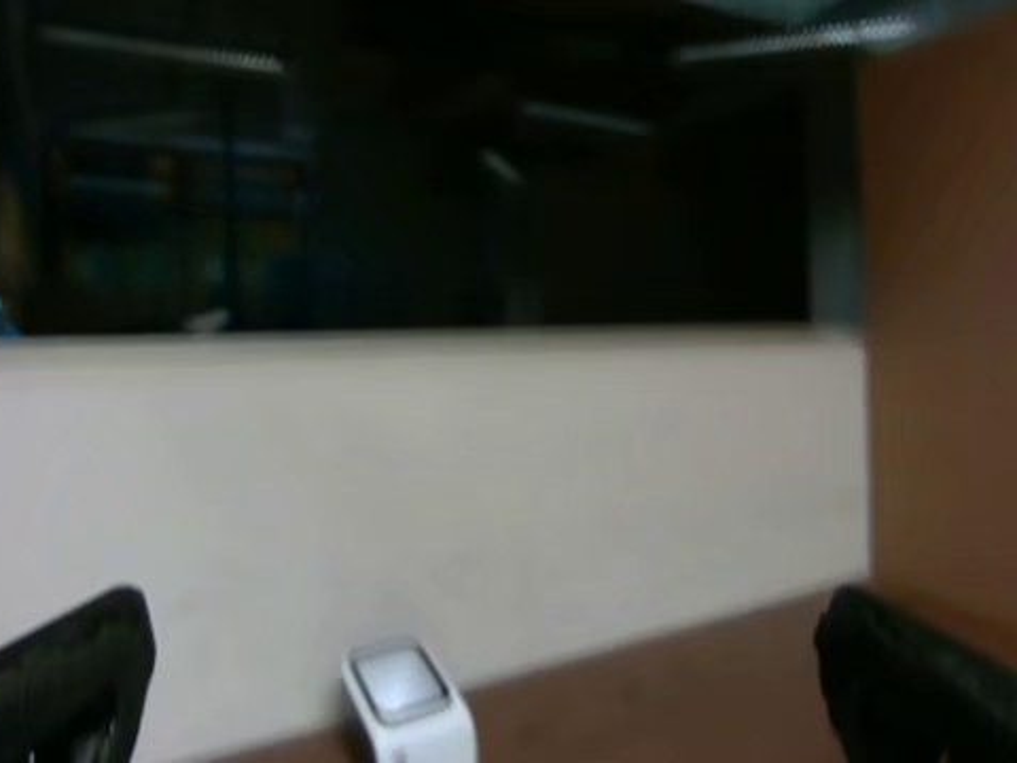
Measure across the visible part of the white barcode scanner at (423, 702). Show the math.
Physical span ≈ 8.6 cm
Edge pixels: (364, 726), (456, 689)
Span in the image = sqrt((456 - 364)^2 + (726 - 689)^2) = 99 px
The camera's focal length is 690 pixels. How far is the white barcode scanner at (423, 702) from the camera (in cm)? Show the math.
Depth = focal length * physical span / span in the image = 690 * 8.6 / 99 = 59.9 cm
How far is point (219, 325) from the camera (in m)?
0.643
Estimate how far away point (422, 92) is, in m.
0.727
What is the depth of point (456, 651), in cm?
74.0
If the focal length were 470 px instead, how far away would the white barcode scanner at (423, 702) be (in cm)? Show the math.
Depth = focal length * physical span / span in the image = 470 * 8.6 / 99 = 40.8 cm
